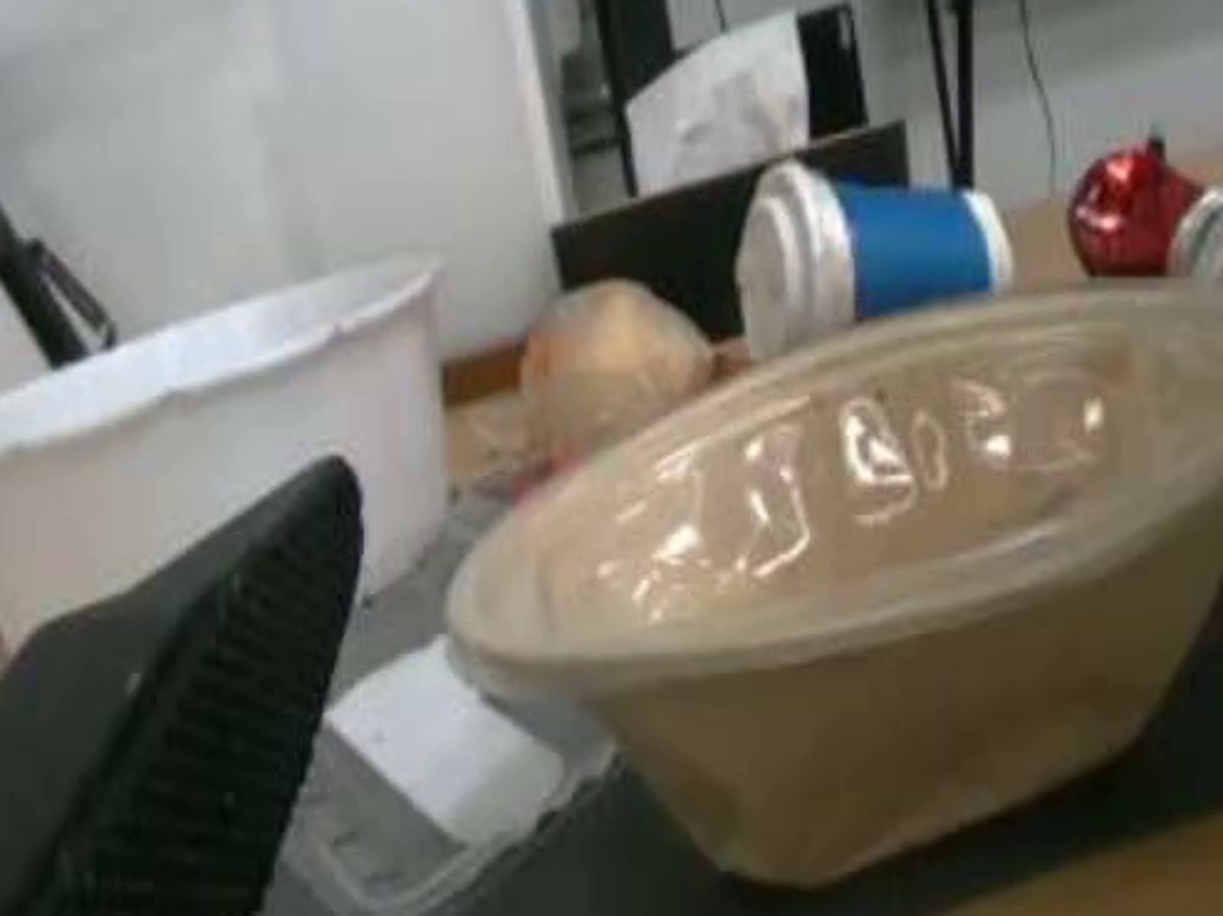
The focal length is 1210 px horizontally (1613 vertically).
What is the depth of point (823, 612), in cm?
21.2
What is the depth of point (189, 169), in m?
0.793
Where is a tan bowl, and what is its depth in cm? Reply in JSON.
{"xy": [877, 592], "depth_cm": 21.5}
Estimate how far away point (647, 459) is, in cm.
32.2
